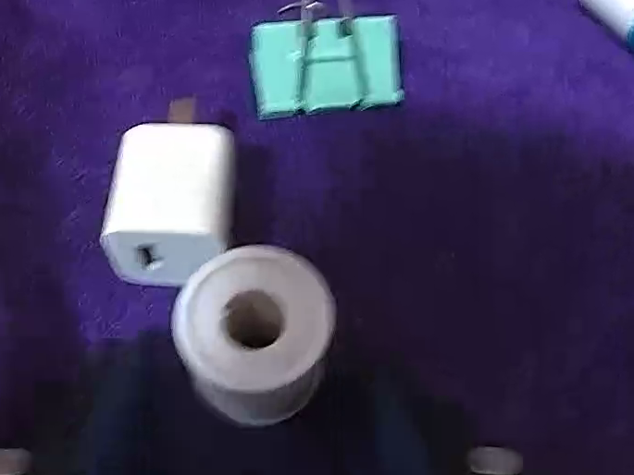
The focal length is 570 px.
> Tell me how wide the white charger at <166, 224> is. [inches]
1.1 inches
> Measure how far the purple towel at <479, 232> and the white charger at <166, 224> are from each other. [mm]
84 millimetres
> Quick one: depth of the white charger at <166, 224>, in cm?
11.6 centimetres
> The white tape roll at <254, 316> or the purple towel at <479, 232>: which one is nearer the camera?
The white tape roll
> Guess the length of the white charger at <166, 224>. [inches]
1.5 inches
